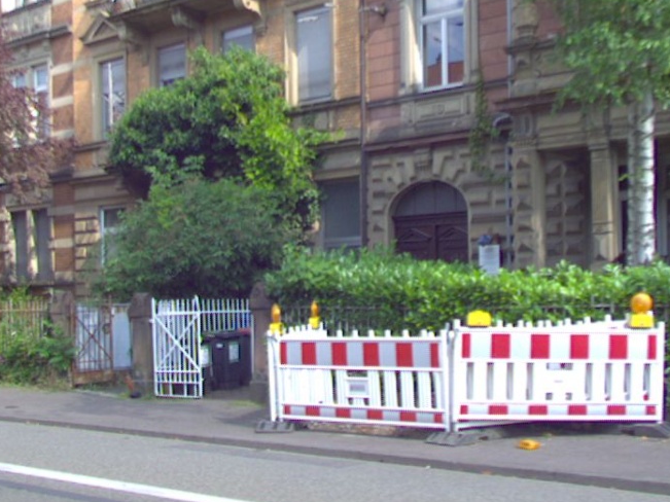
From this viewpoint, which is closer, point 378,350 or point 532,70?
point 378,350

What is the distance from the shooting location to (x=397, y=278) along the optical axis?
13.1 m

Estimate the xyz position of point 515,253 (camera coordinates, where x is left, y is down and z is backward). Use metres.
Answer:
(-2.80, 0.04, -16.27)

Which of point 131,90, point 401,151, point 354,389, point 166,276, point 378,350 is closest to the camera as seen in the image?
point 378,350

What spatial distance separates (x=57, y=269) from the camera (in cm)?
2672

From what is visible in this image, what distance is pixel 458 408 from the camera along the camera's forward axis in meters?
10.1

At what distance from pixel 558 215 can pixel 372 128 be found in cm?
446

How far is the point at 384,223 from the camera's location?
20.2 m

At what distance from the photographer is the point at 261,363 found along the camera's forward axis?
1394 cm

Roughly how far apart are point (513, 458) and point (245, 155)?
12.6 m

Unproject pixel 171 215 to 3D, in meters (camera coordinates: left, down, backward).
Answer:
(2.98, -0.62, -18.53)

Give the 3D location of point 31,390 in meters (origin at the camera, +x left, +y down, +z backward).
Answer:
(5.04, 2.25, -16.69)

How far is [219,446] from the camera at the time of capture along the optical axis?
10.6 metres

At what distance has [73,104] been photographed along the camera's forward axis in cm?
2634

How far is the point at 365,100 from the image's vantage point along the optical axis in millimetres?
20505

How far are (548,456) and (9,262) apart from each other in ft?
71.1

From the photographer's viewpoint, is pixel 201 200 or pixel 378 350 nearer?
pixel 378 350

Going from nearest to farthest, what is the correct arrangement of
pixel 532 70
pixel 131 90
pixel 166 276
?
pixel 532 70, pixel 166 276, pixel 131 90

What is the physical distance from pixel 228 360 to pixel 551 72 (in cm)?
658

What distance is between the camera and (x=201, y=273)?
1844 cm

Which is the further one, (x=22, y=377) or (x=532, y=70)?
(x=22, y=377)

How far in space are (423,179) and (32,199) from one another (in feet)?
33.1

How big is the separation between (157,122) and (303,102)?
3101 millimetres
